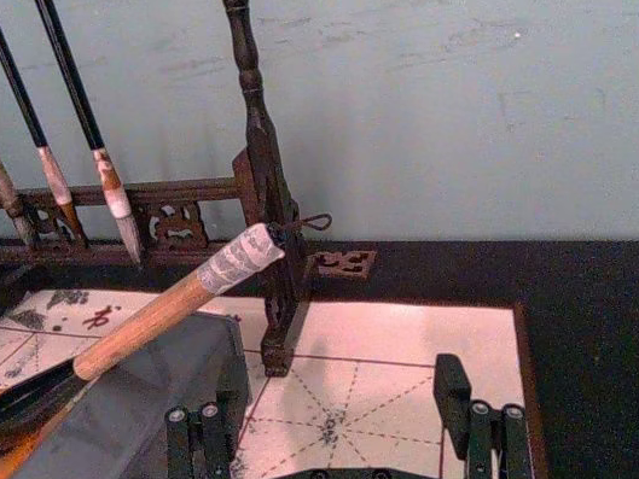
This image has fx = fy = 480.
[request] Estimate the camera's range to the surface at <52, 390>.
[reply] 210 mm.
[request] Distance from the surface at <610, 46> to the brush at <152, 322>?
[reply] 314 mm.
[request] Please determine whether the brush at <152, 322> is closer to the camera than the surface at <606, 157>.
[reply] Yes.
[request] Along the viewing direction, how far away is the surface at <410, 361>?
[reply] 278 mm.
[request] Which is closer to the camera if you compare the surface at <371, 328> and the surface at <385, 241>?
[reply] The surface at <371, 328>.
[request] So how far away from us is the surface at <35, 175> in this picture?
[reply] 474 mm.
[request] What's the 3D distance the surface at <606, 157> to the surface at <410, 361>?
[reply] 203 mm.
